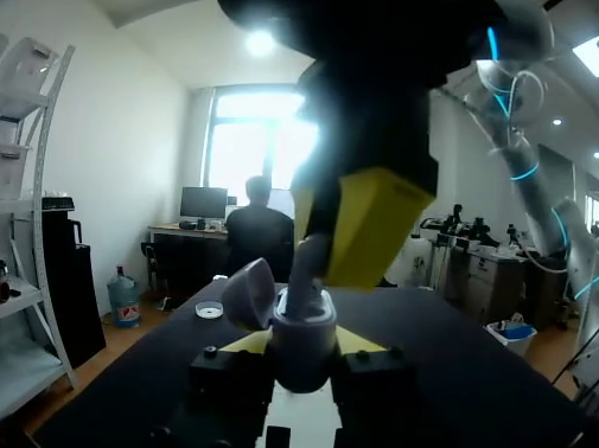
Question: How far off is the small white earbud at 308,268 from whoever took this picture? [millimetres] Tell me briefly.
Answer: About 84 mm from the camera.

Question: In this photo, does the spot at 280,85 lie less than 1000 mm from the point the shot was taken from? Answer yes or no.
Answer: no

Question: Guess how far the spot at 367,244 is from the lens. [millimetres] Tell me briefly.
Answer: It's about 70 mm away.

Question: what is distance of the spot at 274,203 to the camera
[millimetres] Tell me briefly.
Answer: Somewhere near 2882 mm.

Question: Tell me the distance from the camera to the spot at 438,255. [millimetres] Tell me briefly.
Answer: It's about 2294 mm away.

Question: Depth to the spot at 131,272, please. [millimetres] Tell me briefly.
Answer: That's 2019 mm.

